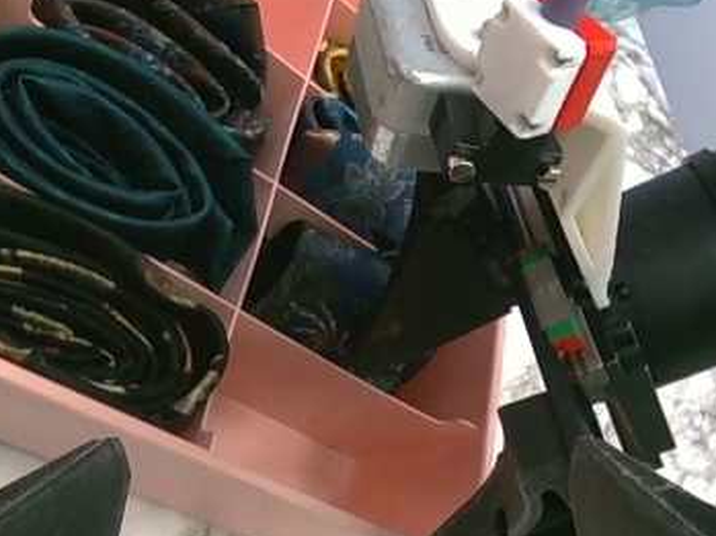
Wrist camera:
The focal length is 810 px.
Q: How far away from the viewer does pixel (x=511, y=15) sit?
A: 6.3 inches
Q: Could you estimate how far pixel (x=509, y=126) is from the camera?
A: 6.4 inches
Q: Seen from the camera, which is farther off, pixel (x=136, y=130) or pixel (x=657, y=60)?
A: pixel (x=657, y=60)
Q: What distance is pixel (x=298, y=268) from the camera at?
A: 11.6 inches
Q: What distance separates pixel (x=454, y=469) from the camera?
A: 12.8 inches
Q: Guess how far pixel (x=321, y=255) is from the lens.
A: 11.8 inches
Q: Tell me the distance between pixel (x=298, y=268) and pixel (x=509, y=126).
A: 5.7 inches
